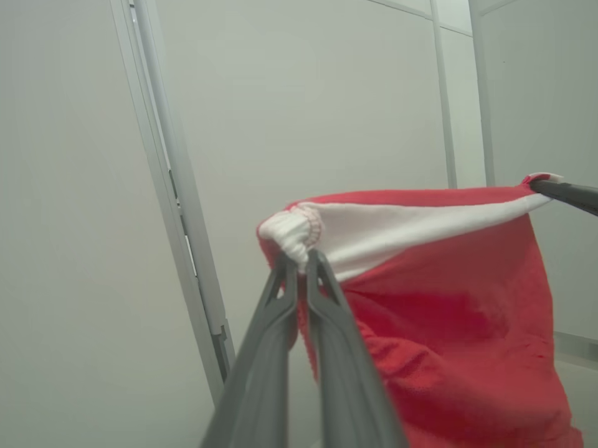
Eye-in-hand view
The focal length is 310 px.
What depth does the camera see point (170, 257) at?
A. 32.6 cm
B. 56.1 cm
B
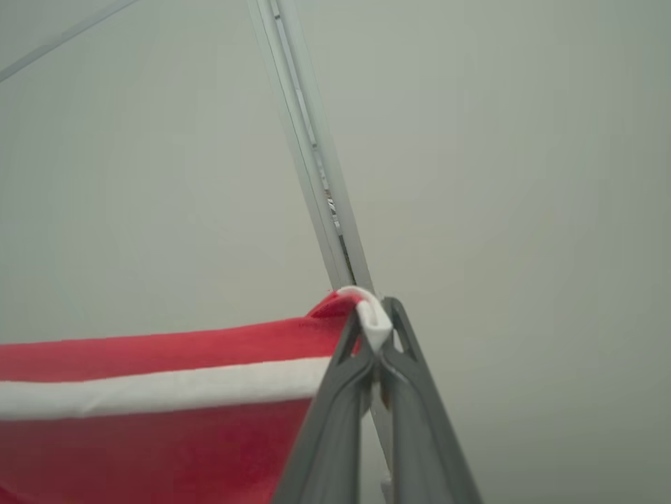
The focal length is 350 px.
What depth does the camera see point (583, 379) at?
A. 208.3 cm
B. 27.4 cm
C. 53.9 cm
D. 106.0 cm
C
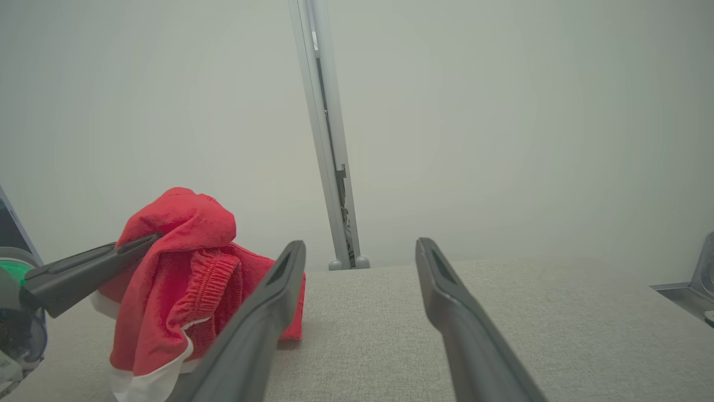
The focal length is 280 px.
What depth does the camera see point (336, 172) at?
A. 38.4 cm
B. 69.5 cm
B
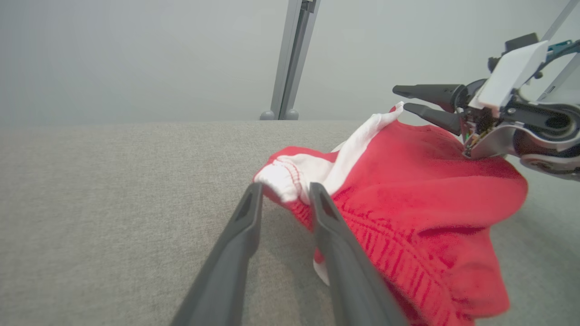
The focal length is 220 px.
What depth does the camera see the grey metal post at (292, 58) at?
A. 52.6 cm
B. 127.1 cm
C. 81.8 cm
A
